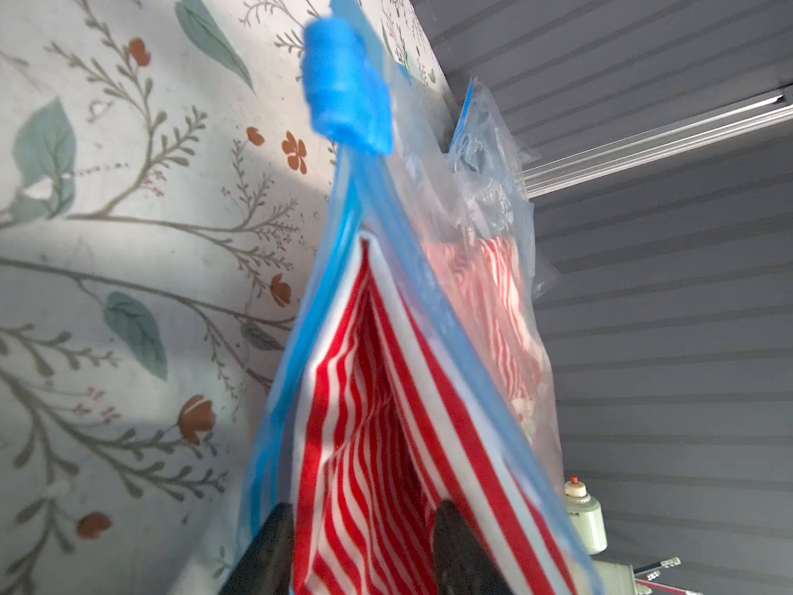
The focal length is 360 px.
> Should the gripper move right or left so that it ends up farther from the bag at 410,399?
left
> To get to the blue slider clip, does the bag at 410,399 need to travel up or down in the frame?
up
